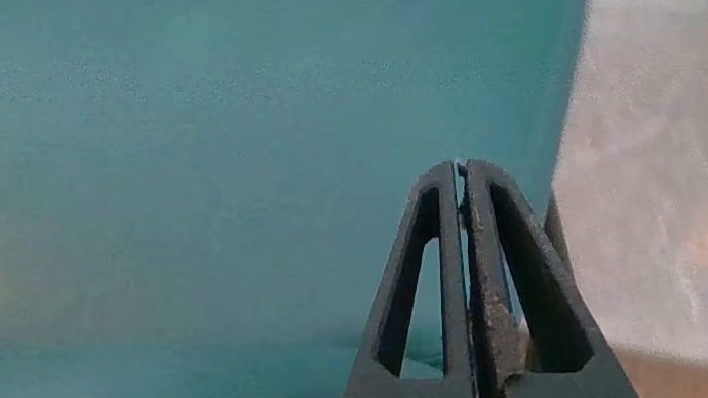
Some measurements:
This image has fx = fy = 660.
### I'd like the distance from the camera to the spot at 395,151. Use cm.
Somewhere near 26.4 cm.

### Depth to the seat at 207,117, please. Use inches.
Its depth is about 11.6 in.

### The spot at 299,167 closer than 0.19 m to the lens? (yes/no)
no

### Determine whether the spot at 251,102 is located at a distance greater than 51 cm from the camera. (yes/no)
no

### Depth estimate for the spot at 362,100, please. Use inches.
Its depth is about 11.1 in.

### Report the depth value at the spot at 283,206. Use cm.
27.2 cm, roughly.

